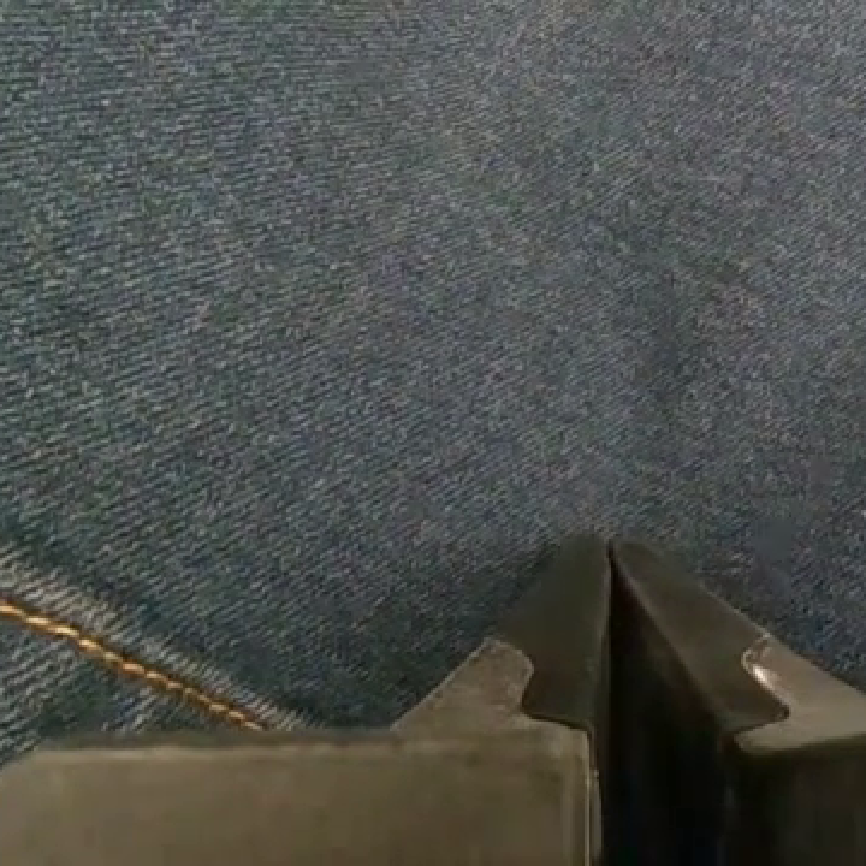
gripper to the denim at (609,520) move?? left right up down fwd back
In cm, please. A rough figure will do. right by 0 centimeters; up by 1 centimeter; back by 0 centimeters
